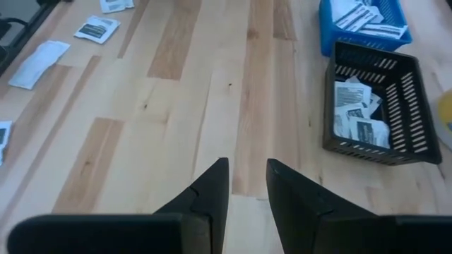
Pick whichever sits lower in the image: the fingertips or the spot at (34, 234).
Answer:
The spot at (34, 234).
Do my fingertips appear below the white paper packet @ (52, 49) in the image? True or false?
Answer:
True.
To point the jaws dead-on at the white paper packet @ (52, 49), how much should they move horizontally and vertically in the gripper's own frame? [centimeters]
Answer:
26.1 centimeters left, 4.9 centimeters up.
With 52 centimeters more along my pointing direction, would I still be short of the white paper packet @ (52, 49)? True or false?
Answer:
False.
